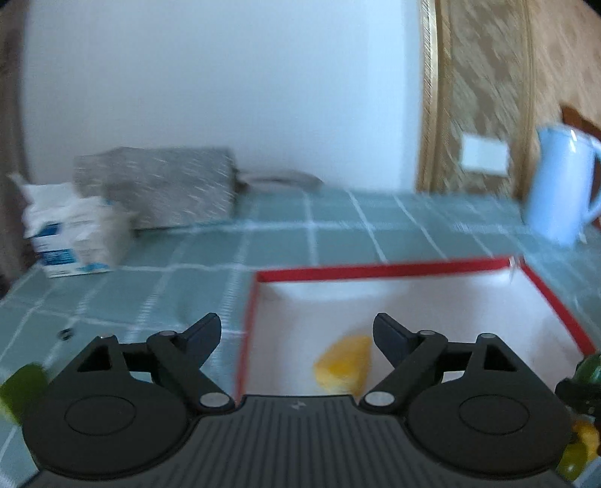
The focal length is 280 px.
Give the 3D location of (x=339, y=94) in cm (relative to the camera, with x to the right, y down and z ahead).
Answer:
(10.1, -38.4, 61.1)

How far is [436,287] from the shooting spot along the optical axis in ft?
0.897

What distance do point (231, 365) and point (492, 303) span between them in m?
0.271

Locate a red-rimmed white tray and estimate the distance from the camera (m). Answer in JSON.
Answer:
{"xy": [376, 271], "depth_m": 0.270}

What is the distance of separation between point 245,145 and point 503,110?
714 mm

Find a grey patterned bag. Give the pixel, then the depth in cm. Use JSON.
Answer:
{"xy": [158, 184], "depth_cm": 39.4}

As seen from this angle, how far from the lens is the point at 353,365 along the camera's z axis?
17.0 cm

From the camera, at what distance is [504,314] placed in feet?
0.770

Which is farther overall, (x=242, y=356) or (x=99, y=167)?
(x=99, y=167)

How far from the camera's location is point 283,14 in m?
0.503

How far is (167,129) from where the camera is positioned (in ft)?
2.051

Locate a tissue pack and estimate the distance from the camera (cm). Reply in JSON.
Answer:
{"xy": [71, 233], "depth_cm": 27.7}

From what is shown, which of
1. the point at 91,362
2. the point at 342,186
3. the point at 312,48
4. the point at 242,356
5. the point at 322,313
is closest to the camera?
the point at 91,362

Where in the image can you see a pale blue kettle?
[560, 188]

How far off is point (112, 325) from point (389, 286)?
0.932 ft

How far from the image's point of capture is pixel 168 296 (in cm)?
27.6

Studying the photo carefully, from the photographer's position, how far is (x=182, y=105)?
23.63 inches

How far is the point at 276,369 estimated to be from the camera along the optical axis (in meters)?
0.201

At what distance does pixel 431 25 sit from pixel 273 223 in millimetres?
591

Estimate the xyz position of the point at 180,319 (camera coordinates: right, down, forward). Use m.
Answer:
(-0.112, 0.066, 0.247)

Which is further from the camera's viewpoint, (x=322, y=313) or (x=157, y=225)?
(x=157, y=225)
